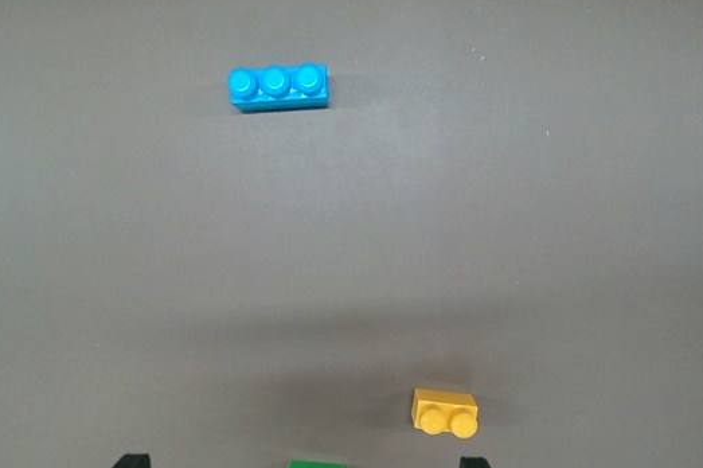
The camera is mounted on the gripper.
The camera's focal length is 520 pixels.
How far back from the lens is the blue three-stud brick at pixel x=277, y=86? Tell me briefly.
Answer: 479 mm, roughly.
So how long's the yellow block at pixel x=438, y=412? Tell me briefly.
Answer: Approximately 66 mm.
